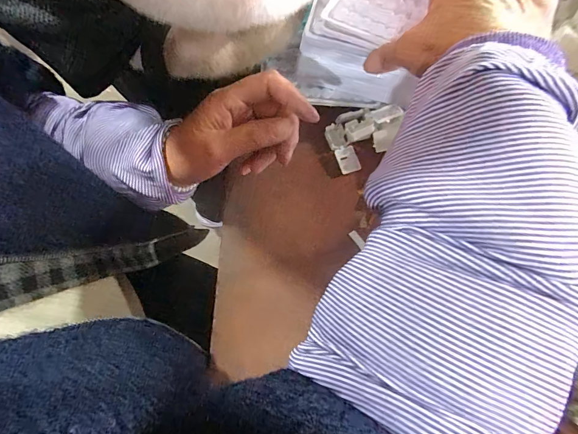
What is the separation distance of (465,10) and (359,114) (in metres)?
0.164

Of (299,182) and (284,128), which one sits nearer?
(284,128)

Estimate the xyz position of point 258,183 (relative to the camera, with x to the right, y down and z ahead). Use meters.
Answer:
(-0.033, -0.036, 0.375)

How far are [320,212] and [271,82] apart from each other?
14.7cm

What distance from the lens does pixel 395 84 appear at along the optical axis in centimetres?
34.1

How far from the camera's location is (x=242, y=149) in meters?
0.278

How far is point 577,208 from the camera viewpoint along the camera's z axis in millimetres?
178

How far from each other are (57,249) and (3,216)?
4.6 cm

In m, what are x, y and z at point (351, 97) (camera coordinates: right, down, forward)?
(0.067, -0.129, 0.382)

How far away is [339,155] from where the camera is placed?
373mm

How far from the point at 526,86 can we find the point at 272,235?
0.240m

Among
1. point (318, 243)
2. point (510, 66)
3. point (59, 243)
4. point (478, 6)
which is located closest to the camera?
point (510, 66)

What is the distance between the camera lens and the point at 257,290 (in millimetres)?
337

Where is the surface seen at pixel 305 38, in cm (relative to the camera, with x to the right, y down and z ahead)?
(1.5, -15.9, 30.7)

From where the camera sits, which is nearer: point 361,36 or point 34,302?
point 34,302

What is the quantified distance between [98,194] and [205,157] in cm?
10.0

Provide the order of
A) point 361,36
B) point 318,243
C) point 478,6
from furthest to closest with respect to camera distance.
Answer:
point 318,243
point 361,36
point 478,6

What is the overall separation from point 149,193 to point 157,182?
1.4cm

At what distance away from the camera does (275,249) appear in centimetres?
35.1

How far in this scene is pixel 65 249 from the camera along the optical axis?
25.2 centimetres

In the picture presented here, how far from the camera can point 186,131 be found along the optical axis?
0.277 meters

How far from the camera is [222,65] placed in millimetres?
334
